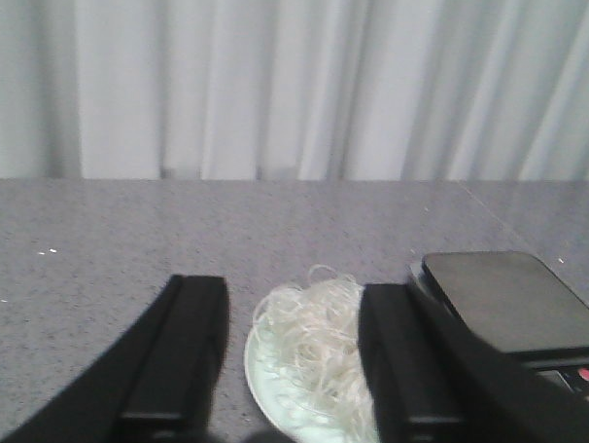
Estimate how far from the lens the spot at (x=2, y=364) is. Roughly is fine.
Around 0.39 m.

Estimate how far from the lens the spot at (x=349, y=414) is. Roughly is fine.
Around 0.34 m.

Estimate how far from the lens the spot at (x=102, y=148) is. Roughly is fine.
Around 0.65 m.

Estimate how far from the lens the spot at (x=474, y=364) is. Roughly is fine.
Around 0.08 m.

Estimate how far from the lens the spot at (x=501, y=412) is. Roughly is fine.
Around 0.07 m.

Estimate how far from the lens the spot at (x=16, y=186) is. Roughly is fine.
Around 0.64 m.

